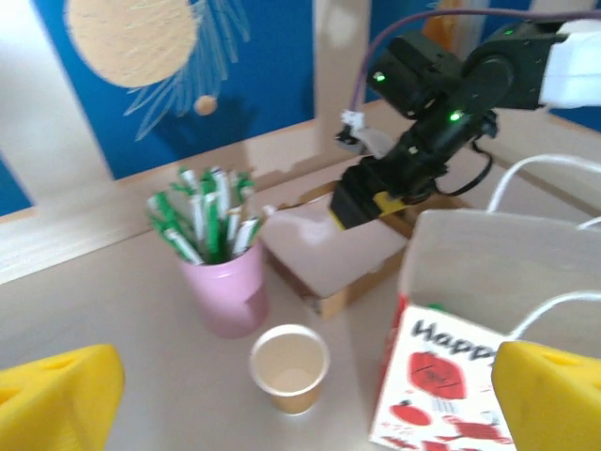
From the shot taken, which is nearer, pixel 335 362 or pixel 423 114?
pixel 423 114

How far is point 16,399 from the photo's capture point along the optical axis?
6.7cm

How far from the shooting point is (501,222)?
33.3 cm

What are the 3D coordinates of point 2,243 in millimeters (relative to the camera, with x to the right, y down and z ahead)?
(-495, 31, 606)

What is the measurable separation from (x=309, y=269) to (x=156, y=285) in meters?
0.263

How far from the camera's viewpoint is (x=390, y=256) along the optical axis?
2.008ft

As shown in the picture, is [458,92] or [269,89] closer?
[458,92]

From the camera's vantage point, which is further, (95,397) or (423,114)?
(423,114)

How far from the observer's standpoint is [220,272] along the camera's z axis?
45.1 centimetres

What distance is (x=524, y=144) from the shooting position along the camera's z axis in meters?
0.837

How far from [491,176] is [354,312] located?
48.3 centimetres

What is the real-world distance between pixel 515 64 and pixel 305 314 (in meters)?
0.417

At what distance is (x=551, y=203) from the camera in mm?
736

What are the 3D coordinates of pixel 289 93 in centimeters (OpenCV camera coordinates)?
(-2.2, -25.8, 72.3)

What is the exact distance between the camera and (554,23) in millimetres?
301

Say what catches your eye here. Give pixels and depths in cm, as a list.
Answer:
- cup (289,366): 49.9 cm

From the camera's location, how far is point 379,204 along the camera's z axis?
0.427m

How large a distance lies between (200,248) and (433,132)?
0.980 ft
